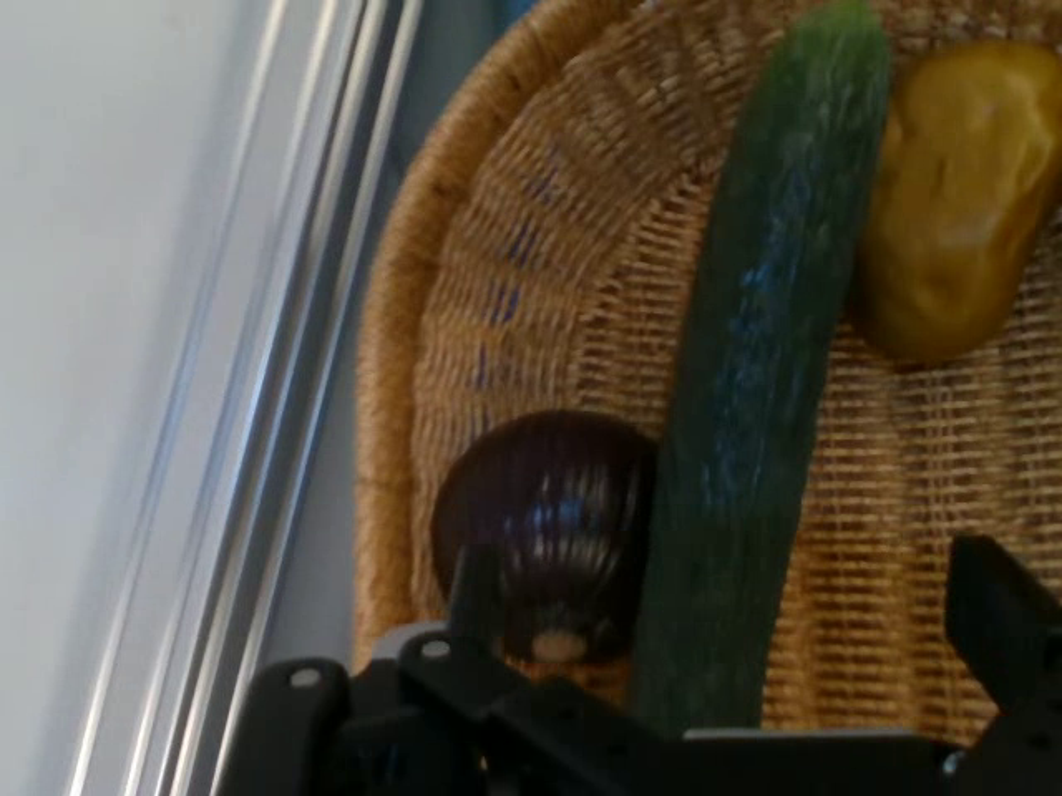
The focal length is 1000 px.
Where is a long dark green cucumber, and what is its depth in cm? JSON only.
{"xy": [755, 382], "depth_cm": 25.8}
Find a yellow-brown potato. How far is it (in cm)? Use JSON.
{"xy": [963, 201], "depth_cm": 27.4}
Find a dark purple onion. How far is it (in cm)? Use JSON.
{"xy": [550, 521], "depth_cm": 28.0}
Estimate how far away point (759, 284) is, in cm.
25.8
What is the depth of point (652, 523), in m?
0.277
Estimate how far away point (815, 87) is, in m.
0.258
